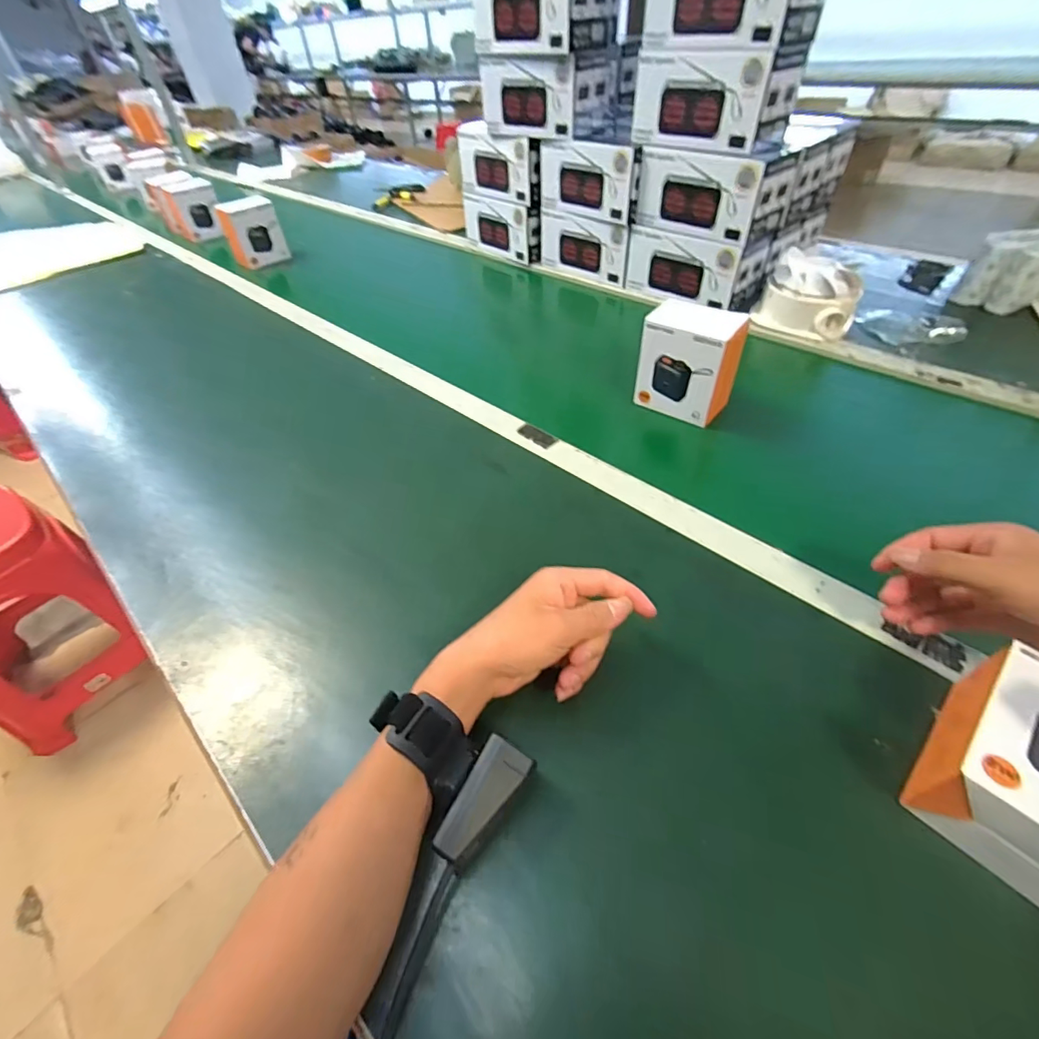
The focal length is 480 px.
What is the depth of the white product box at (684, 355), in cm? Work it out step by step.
Opposite edges: (701, 305), (677, 419)
Real span ≈ 14.1 cm
Span in the image = √((701 − 677)² + (419 − 305)²) = 116 px
Depth = focal length × real span / span in the image = 480 × 14.1 / 116 = 58.3 cm
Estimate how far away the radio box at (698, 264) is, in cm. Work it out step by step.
Opposite edges: (627, 254), (766, 278)
Real span ≈ 23.5 cm
Span in the image = √((766 − 627)² + (278 − 254)²) = 141 px
Depth = focal length × real span / span in the image = 480 × 23.5 / 141 = 80.0 cm
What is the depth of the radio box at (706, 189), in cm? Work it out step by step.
Opposite edges: (637, 194), (791, 199)
Real span ≈ 23.3 cm
Span in the image = √((791 − 637)² + (199 − 194)²) = 154 px
Depth = focal length × real span / span in the image = 480 × 23.3 / 154 = 72.6 cm
